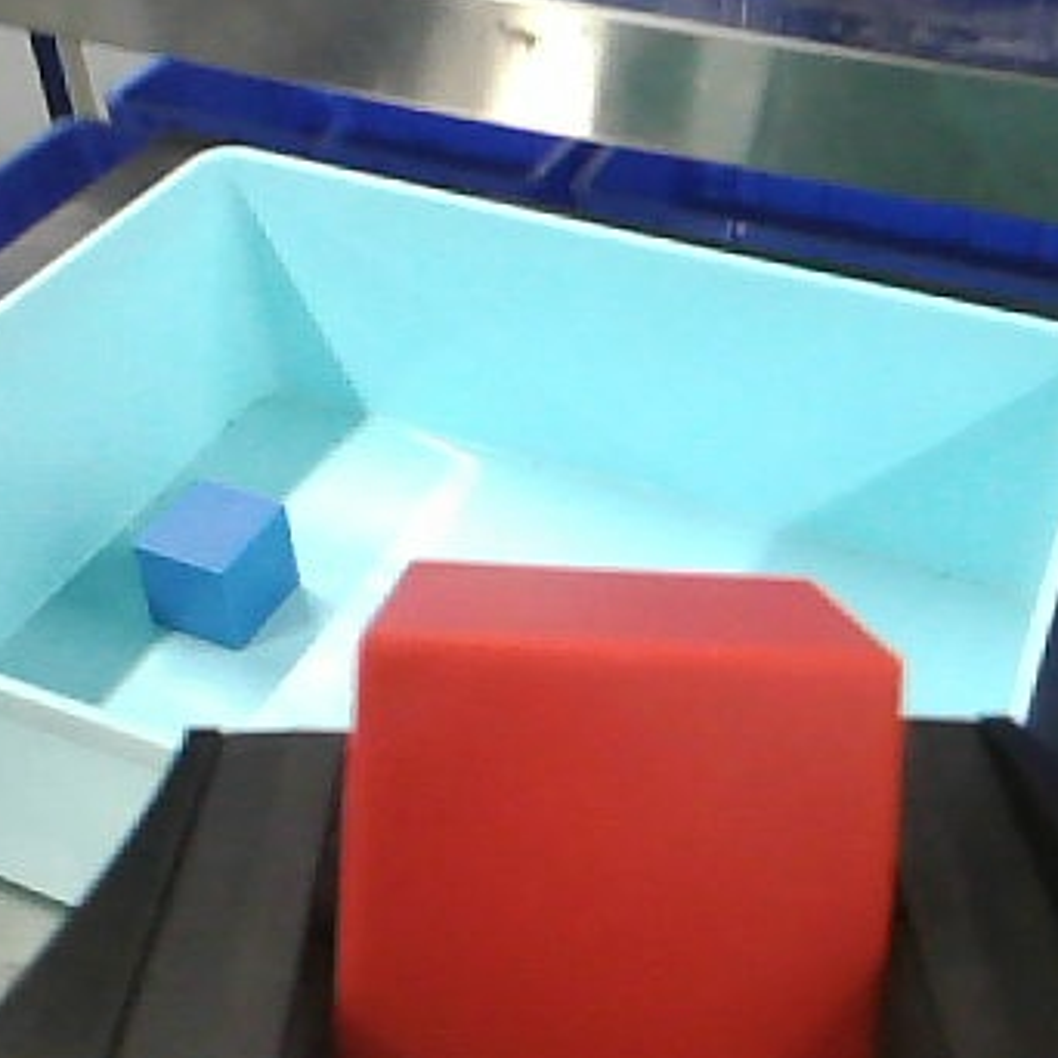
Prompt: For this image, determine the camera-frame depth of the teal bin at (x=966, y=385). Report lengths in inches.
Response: 18.4

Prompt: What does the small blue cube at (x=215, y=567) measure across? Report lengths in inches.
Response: 2.2

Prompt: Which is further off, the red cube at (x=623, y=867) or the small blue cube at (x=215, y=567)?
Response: small blue cube

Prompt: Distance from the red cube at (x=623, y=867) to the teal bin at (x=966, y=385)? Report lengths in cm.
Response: 39.1

